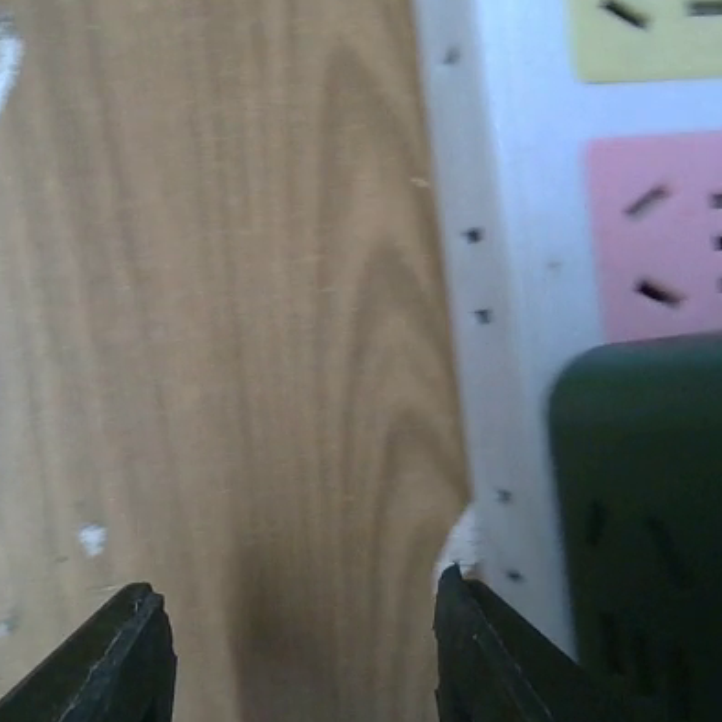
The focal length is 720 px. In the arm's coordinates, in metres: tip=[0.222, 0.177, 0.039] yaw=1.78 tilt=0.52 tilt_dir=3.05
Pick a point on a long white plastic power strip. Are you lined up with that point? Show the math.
Long white plastic power strip: pixel (515, 120)
Going straight down, the gripper lands at: (276, 568)
Error right in the picture ≈ 0.031 m
Error up in the picture ≈ 0.069 m
Picture right, in the arm's axes = (cos(yaw), sin(yaw)) = (cos(1.78), sin(1.78)) = (-0.208, 0.978)
Picture up, in the arm's axes = (-sin(yaw), cos(yaw)) = (-0.978, -0.208)
Move = error right * picture right + error up * picture up = 0.031 * (-0.208, 0.978) + 0.069 * (-0.978, -0.208) = (-0.074, 0.016) m
Goal = tip + move = (0.222, 0.177) + (-0.074, 0.016) = (0.148, 0.193) m
Length of the move = sqrt((-0.074)^2 + 0.016^2) = 0.076 m
Lined up (within 0.02 m)? 0.076 >= 0.02, so no
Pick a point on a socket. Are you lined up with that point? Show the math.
Socket: pixel (662, 4)
Going straight down, the gripper lands at: (276, 568)
Error right in the picture ≈ 0.054 m
Error up in the picture ≈ 0.088 m
Picture right, in the arm's axes = (cos(yaw), sin(yaw)) = (cos(1.78), sin(1.78)) = (-0.208, 0.978)
Picture up, in the arm's axes = (-sin(yaw), cos(yaw)) = (-0.978, -0.208)
Move = error right * picture right + error up * picture up = 0.054 * (-0.208, 0.978) + 0.088 * (-0.978, -0.208) = (-0.097, 0.035) m
Goal = tip + move = (0.222, 0.177) + (-0.097, 0.035) = (0.125, 0.212) m
Length of the move = sqrt((-0.097)^2 + 0.035^2) = 0.103 m
Lined up (within 0.02 m)? 0.103 >= 0.02, so no
